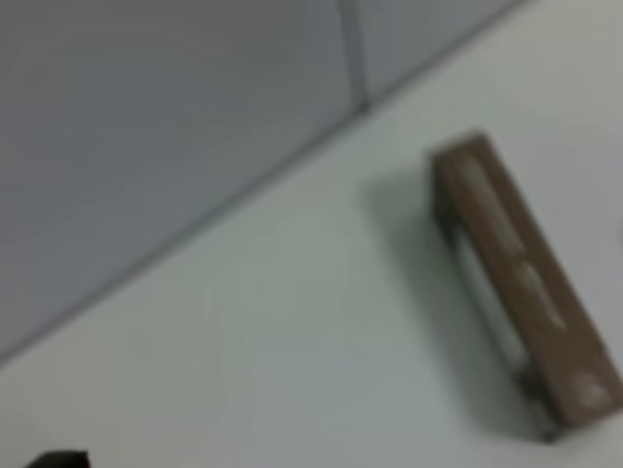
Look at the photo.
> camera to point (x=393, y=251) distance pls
From where the picture was taken, point (x=393, y=251) is about 18.9 in away.
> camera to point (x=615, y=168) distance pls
From where the picture was taken, point (x=615, y=168) is about 19.4 in away.
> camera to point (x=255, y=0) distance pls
From where the picture was taken, point (x=255, y=0) is about 14.4 in away.
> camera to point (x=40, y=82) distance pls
From where the picture was taken, point (x=40, y=82) is about 13.0 in away.
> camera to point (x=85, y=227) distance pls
From where the picture was taken, point (x=85, y=227) is about 17.0 in away.
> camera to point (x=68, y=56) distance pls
From where the picture was taken, point (x=68, y=56) is about 12.9 in away.
